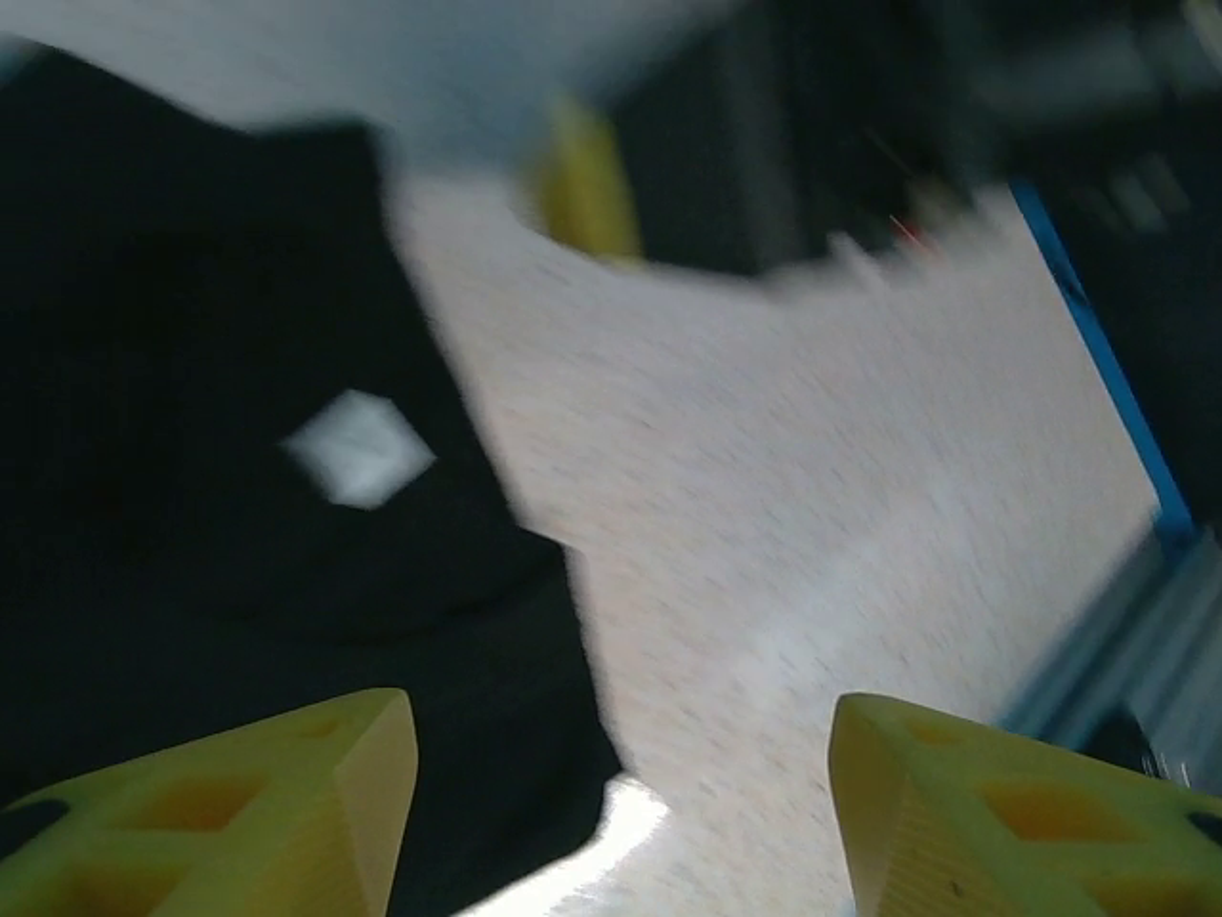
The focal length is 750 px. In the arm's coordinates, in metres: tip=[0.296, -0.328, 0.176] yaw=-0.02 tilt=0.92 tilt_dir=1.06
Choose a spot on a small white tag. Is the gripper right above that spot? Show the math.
Small white tag: pixel (363, 449)
Going straight down, the gripper lands at: (346, 704)
Gap right in the picture: about -0.005 m, after correcting for the viewing angle (in raw pixels, the point is right of the landing spot)
Gap up in the picture: about 0.078 m
Picture right, in the arm's axes = (cos(yaw), sin(yaw)) = (cos(-0.02), sin(-0.02)) = (1.000, -0.020)
Picture up, in the arm's axes = (-sin(yaw), cos(yaw)) = (0.020, 1.000)
Move = gap right * picture right + gap up * picture up = -0.005 * (1.000, -0.020) + 0.078 * (0.020, 1.000) = (-0.003, 0.078) m
Goal = tip + move = (0.296, -0.328) + (-0.003, 0.078) = (0.293, -0.250) m
Distance to move = sqrt((-0.003)^2 + 0.078^2) = 0.078 m
Lined up (within 0.02 m)? 0.078 >= 0.02, so no
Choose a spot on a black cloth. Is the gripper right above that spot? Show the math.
Black cloth: pixel (205, 285)
Going straight down, the gripper lands at: (346, 704)
Gap right in the picture: about -0.057 m
Gap up in the picture: about 0.118 m
Picture right, in the arm's axes = (cos(yaw), sin(yaw)) = (cos(-0.02), sin(-0.02)) = (1.000, -0.020)
Picture up, in the arm's axes = (-sin(yaw), cos(yaw)) = (0.020, 1.000)
Move = gap right * picture right + gap up * picture up = -0.057 * (1.000, -0.020) + 0.118 * (0.020, 1.000) = (-0.055, 0.119) m
Goal = tip + move = (0.296, -0.328) + (-0.055, 0.119) = (0.241, -0.209) m
Distance to move = sqrt((-0.055)^2 + 0.119^2) = 0.131 m
Lined up (within 0.02 m)? 0.131 >= 0.02, so no
